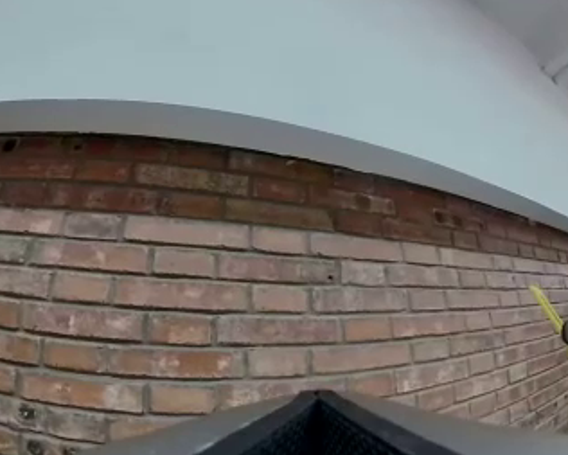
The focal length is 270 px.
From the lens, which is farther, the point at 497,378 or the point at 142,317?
the point at 497,378

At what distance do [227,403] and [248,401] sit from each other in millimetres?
37

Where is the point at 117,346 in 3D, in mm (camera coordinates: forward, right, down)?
(400, -285, 194)

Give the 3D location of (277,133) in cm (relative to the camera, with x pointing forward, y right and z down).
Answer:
(49.5, -1.3, -17.4)

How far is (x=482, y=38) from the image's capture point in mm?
1041

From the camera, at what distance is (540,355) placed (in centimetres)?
61.3

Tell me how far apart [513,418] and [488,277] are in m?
0.44

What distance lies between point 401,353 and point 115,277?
1.920 feet

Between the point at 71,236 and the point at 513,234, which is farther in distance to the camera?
the point at 513,234

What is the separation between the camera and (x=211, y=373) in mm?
419

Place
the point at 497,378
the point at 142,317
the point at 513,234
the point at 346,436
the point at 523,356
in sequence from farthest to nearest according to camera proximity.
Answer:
the point at 513,234, the point at 523,356, the point at 497,378, the point at 142,317, the point at 346,436

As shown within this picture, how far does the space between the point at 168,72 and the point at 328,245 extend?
1.486 ft

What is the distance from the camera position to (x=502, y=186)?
0.60 m

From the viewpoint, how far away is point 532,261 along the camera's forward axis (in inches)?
29.34

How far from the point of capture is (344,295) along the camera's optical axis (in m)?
0.53

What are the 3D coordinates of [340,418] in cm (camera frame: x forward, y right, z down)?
(8.1, 1.9, 6.8)

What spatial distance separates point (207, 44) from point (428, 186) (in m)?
0.60

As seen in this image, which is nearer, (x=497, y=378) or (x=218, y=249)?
(x=218, y=249)

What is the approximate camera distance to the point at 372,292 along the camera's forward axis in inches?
21.56

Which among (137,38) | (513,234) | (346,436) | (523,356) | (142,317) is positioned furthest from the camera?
(513,234)

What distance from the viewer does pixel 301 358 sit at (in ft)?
1.52

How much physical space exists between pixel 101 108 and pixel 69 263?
0.28 m

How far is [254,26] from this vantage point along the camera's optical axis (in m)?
0.55
